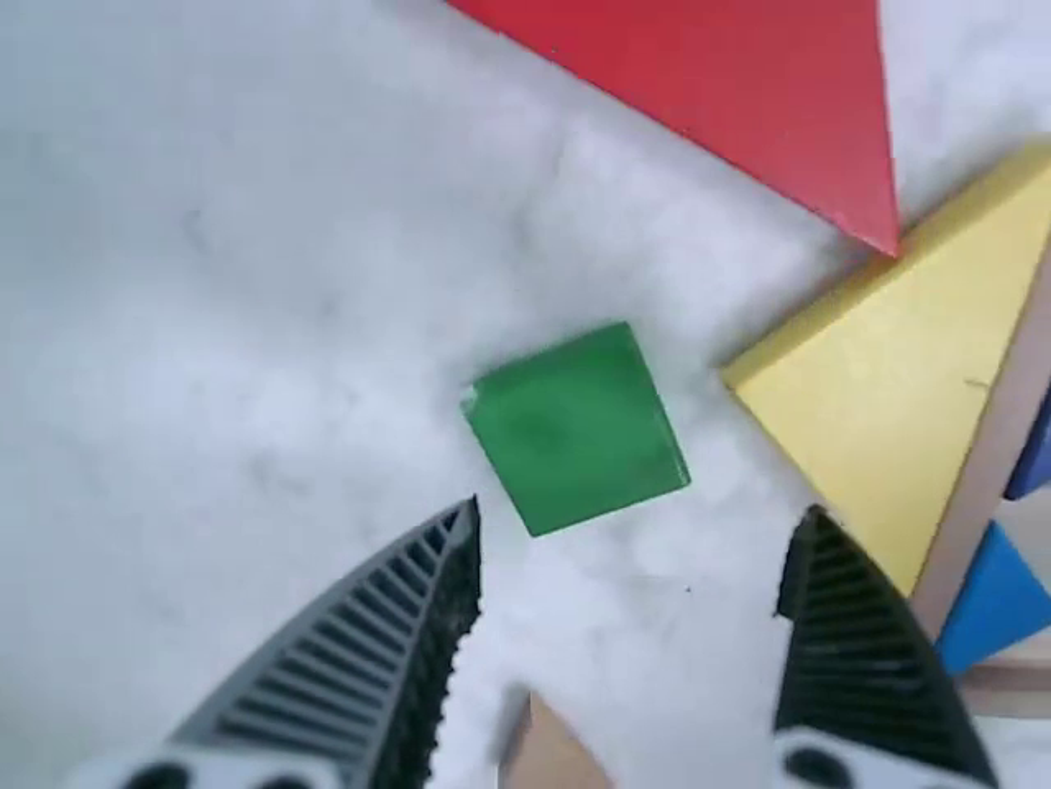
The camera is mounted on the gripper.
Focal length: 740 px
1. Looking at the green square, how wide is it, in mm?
35mm.
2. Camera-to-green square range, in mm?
140mm.
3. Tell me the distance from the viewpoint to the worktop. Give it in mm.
142mm.
